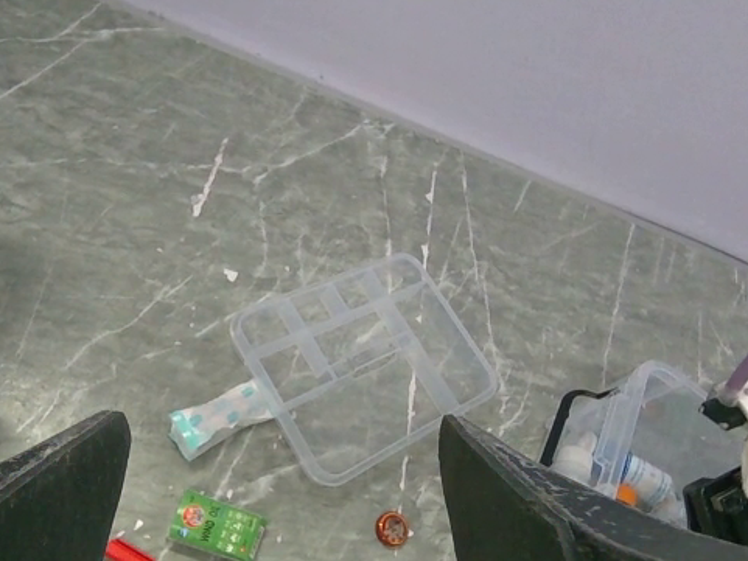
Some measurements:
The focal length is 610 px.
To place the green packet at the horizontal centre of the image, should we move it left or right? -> right
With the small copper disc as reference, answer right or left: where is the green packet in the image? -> left
